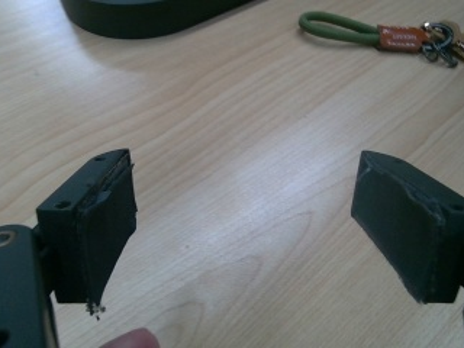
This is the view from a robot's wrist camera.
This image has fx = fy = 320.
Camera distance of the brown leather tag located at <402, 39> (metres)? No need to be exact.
Around 0.25 meters.

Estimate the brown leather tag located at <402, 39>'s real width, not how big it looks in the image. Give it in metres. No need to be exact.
Somewhere near 0.02 meters.

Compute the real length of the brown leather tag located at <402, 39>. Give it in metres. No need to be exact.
It's 0.04 meters long.

